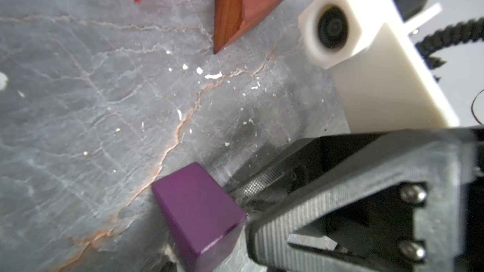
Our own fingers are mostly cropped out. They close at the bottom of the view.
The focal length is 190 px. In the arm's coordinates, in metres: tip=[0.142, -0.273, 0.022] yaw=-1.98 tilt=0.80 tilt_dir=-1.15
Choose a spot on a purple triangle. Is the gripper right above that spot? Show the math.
Purple triangle: at (199, 222)
Going straight down, the gripper lands at: (218, 267)
Error right in the image ≈ -0.016 m
Error up in the image ≈ 0.025 m
Image right, in the arm's axes = (cos(yaw), sin(yaw)) = (cos(-1.98), sin(-1.98)) = (-0.398, -0.917)
Image up, in the arm's axes = (-sin(yaw), cos(yaw)) = (0.917, -0.398)
Move = error right × image right + error up × image up = -0.016 × (-0.398, -0.917) + 0.025 × (0.917, -0.398) = (0.029, 0.005) m
New position = tip + move = (0.142, -0.273) + (0.029, 0.005) = (0.171, -0.268) m
Distance to move = √(0.029² + 0.005²) = 0.029 m
Lined up (within 0.02 m)? 0.029 ≥ 0.02, so no
